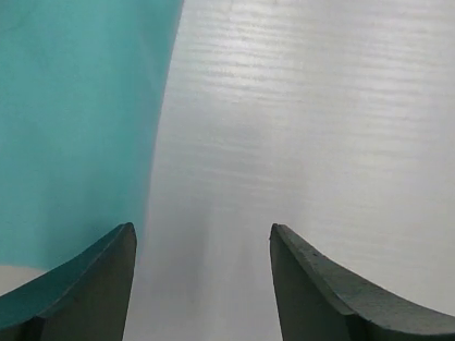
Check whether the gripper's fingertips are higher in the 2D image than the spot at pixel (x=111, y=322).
yes
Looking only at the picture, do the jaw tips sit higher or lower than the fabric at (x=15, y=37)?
lower
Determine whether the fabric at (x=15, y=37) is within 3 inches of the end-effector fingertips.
no
